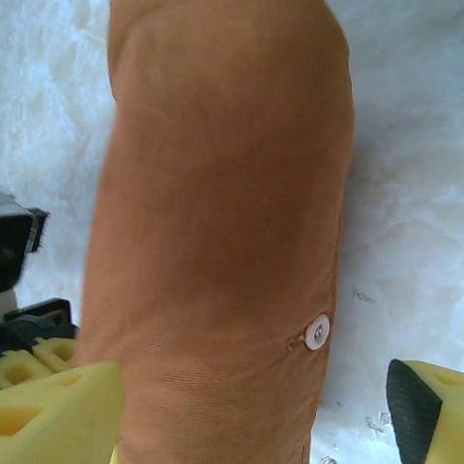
For pointing at the roll, the required shift in the wrist image is up.
The roll lies to the gripper's left.
For alignment with the white button, the direction of travel is right.
For the fingertips to be even with the roll, the arm must advance 0.046 m.
